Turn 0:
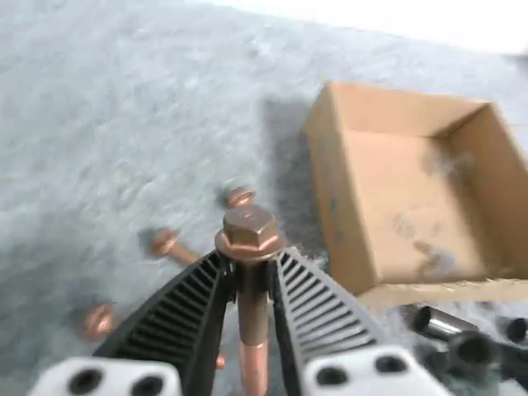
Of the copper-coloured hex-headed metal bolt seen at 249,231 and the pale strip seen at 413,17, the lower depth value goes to the copper-coloured hex-headed metal bolt.
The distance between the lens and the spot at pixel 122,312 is 20.8 cm.
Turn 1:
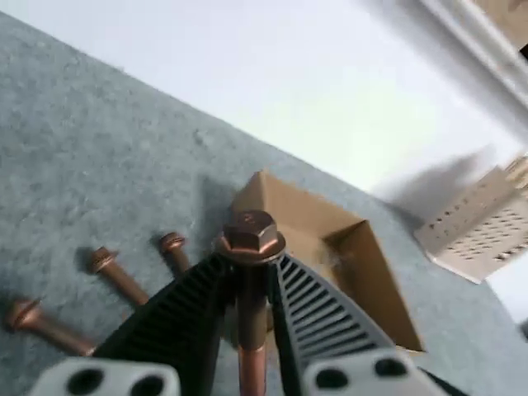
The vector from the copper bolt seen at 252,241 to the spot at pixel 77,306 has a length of 16.3 cm.
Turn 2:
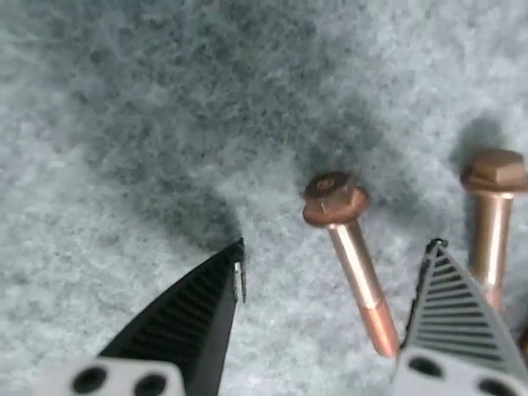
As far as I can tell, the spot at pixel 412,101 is 13.1 cm from the camera.
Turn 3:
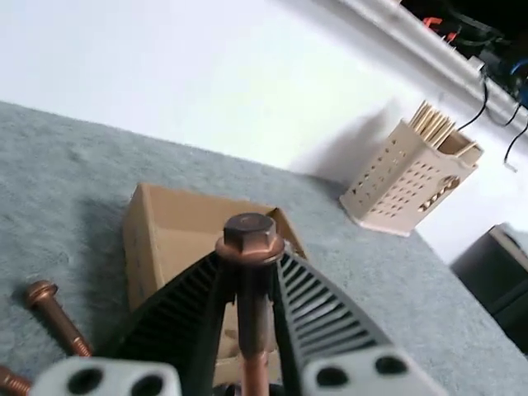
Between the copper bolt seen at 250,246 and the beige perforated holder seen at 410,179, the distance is 54.0 cm.
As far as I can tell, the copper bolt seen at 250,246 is 11.3 cm from the camera.
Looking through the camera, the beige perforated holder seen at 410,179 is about 59.6 cm away.
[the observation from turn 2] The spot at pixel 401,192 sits 13.7 cm from the camera.
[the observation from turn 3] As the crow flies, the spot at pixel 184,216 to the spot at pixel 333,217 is 29.6 cm.
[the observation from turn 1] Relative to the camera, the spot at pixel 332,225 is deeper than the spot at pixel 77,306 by 20.7 cm.
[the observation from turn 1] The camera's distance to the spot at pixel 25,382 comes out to 18.1 cm.
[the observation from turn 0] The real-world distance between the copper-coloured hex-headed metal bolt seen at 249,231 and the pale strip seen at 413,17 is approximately 44.6 cm.
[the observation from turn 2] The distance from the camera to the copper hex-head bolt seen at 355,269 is 12.7 cm.
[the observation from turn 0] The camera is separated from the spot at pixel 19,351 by 18.5 cm.
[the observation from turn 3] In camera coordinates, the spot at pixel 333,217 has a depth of 59.3 cm.
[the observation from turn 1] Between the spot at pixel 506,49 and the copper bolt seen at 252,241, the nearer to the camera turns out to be the copper bolt seen at 252,241.
